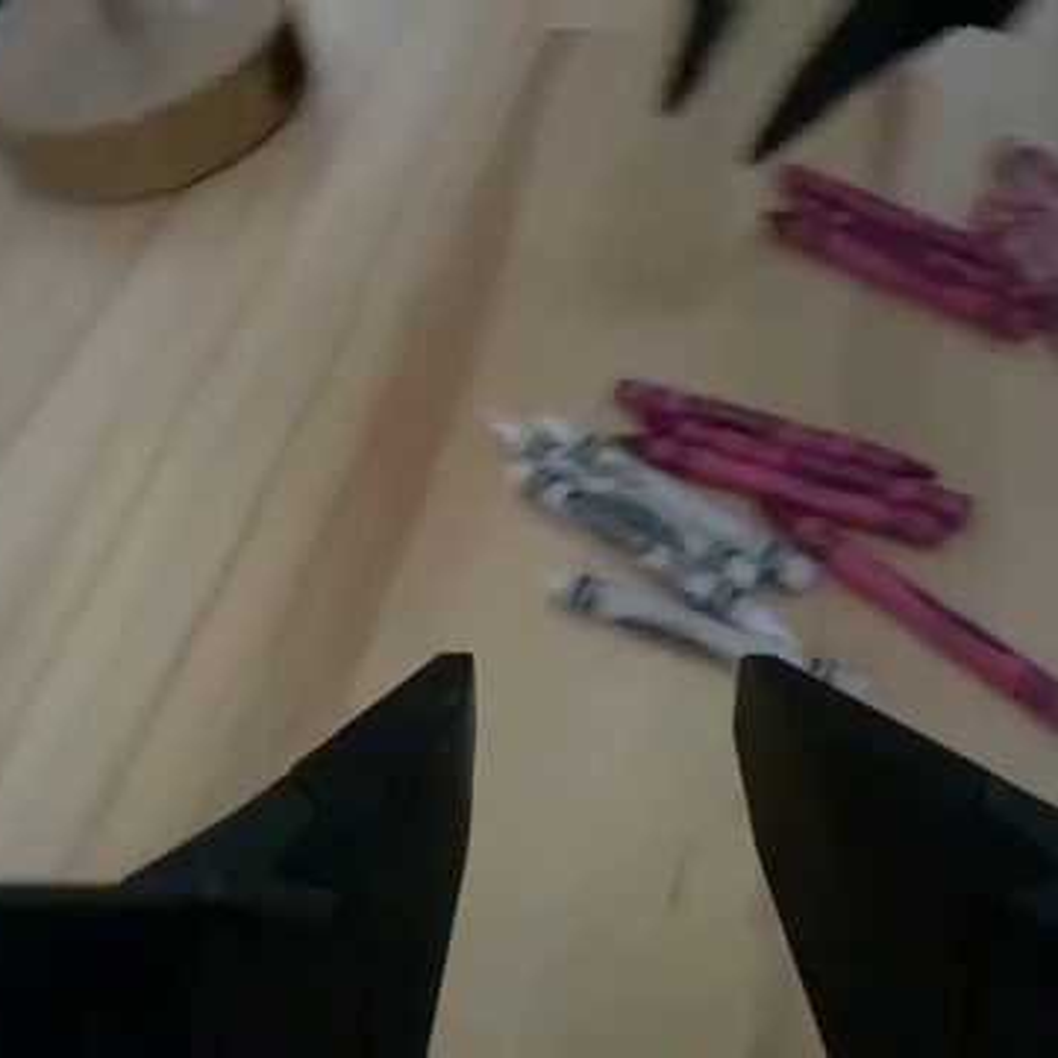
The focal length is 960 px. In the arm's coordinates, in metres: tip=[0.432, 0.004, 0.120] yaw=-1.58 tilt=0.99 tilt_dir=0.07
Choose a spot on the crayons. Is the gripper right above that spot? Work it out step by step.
Crayons: at (821, 498)
Going straight down, the gripper lands at: (642, 954)
Error right in the image ~ 0.055 m
Error up in the image ~ 0.109 m
Image right, in the arm's axes = (cos(yaw), sin(yaw)) = (cos(-1.58), sin(-1.58)) = (-0.009, -1.000)
Image up, in the arm's axes = (-sin(yaw), cos(yaw)) = (1.000, -0.009)
Move = error right * image right + error up * image up = 0.055 * (-0.009, -1.000) + 0.109 * (1.000, -0.009) = (0.109, -0.056) m
Target = tip + move = (0.432, 0.004) + (0.109, -0.056) = (0.541, -0.052) m
Length of the move = sqrt(0.109**2 + (-0.056)**2) = 0.123 m
Lined up (within 0.02 m)? 0.123 >= 0.02, so no
